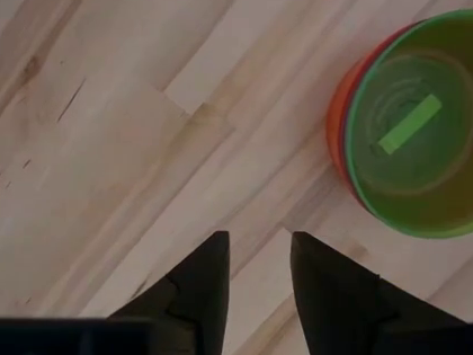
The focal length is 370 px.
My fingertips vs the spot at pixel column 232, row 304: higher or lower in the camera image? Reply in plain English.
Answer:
In the camera image, the fingertips appear higher than the spot at pixel column 232, row 304.
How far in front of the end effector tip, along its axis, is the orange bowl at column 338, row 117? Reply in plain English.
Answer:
About 103 mm, forward only.
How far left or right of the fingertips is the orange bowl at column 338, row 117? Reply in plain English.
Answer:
Around 46 mm to the right.
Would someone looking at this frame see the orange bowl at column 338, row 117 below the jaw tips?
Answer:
No.
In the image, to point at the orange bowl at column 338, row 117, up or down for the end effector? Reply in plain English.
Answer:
Shift up, then it points at the orange bowl at column 338, row 117.
